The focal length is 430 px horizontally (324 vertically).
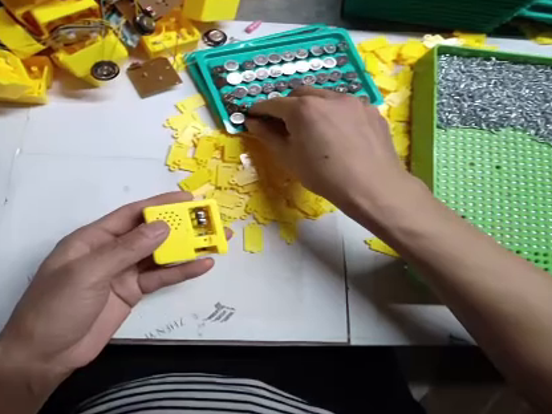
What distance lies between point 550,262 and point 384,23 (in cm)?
28.4

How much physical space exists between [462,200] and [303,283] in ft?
0.486

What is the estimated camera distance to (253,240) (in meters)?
0.327

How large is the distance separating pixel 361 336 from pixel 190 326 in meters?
0.123

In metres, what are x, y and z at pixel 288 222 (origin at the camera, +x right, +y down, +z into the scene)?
(0.007, 0.014, 0.335)

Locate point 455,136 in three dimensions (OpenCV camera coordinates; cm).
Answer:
(13.5, -7.5, 36.6)

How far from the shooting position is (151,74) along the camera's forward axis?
0.314m

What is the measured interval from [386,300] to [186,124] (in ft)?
0.750

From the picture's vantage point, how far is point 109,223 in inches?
9.48

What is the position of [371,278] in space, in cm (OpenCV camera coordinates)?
(6.6, 6.8, 34.9)

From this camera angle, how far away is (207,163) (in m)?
0.320

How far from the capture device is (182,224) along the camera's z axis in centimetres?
24.3

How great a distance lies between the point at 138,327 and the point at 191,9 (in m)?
0.313

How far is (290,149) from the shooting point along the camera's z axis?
10.50 inches

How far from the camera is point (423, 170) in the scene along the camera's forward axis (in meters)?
0.357

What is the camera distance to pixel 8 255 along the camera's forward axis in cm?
28.1

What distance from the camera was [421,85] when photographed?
1.197ft
